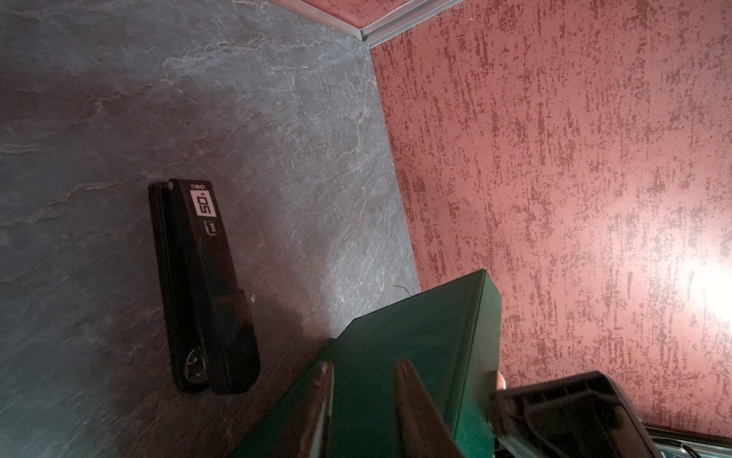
- In the approach direction, what's the distance between the fingertips and the black stapler at (212, 341)?
- Roughly 0.059 metres.
- In this picture, the black stapler at (212, 341) is left of the gripper or right?
- Left for the black stapler at (212, 341).
